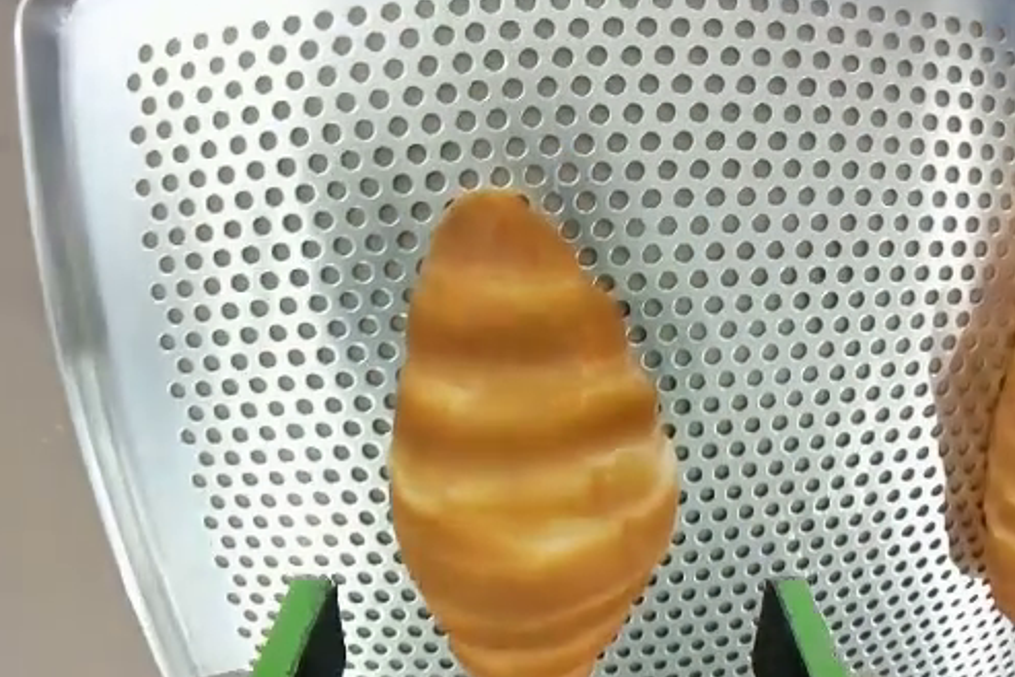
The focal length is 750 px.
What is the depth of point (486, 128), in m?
0.171
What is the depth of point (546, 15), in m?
0.162
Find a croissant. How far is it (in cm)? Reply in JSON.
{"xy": [532, 459], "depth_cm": 15.5}
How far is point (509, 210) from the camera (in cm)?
15.8
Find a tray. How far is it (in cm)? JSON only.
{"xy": [161, 284], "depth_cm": 17.9}
